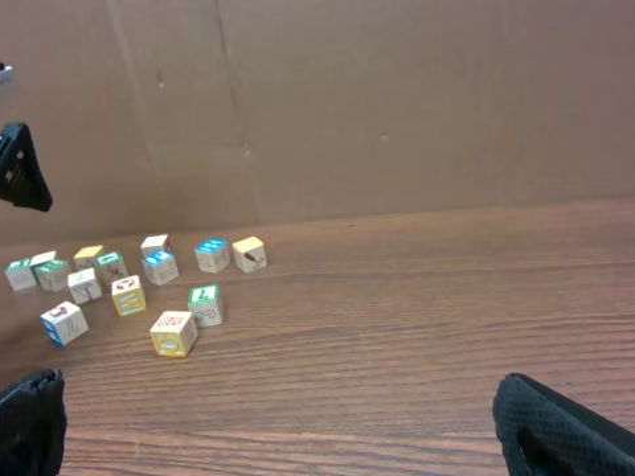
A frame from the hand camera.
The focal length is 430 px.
Horizontal alignment with the yellow cube at x=127, y=291 requires moving which way, left or right? Format: JSON
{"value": "left"}
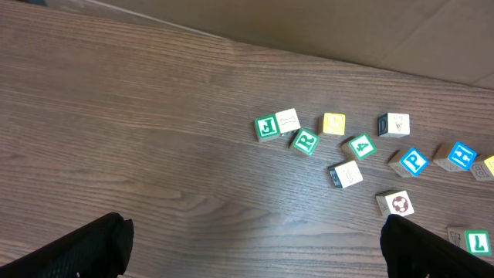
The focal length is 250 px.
Horizontal alignment with the yellow cube at x=332, y=122 requires moving which way, left or right? Format: JSON
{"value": "right"}
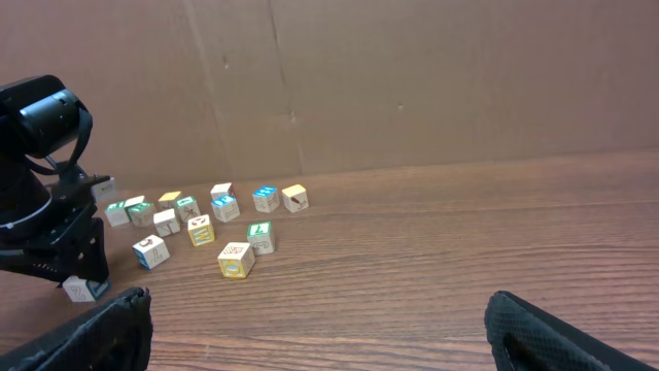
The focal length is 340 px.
Horizontal alignment with the yellow cube at x=200, y=227 requires moving which way, left or right? Format: JSON
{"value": "left"}
